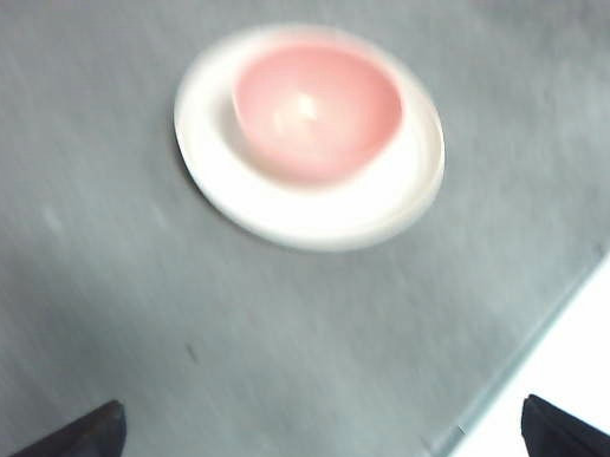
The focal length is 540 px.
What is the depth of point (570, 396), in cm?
36.9
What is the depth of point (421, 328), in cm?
37.1
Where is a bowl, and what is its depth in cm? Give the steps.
Pixel: (318, 105)
Endpoints: (279, 45), (356, 171)
Size in pixels = √((356 − 279)² + (171 − 45)²) = 148 px
Actual size ≈ 10.7 cm
Distance from the camera = focal length × actual size / size in pixels = 540 × 10.7 / 148 = 39.0 cm
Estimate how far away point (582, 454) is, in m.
0.095
